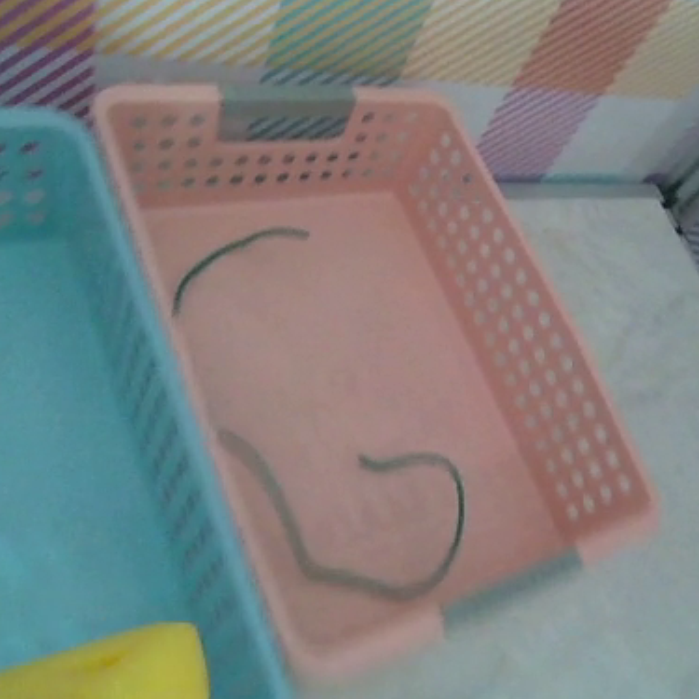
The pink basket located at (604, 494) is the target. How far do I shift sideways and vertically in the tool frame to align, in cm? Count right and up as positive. [8.4, -16.1]
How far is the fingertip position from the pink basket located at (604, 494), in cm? 32.6
